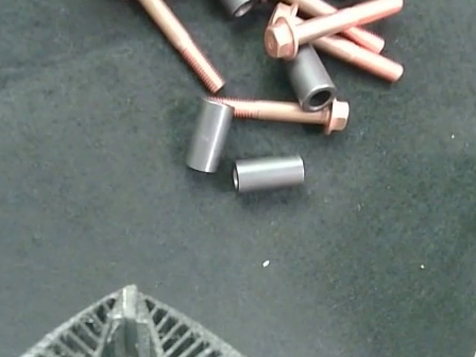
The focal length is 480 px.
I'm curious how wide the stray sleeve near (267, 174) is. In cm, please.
1.5 cm

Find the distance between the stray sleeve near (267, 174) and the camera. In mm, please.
243 mm

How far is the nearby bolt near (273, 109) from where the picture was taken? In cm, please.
24.4 cm

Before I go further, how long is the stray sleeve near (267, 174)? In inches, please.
1.4 in

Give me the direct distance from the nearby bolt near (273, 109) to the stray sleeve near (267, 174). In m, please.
0.033 m

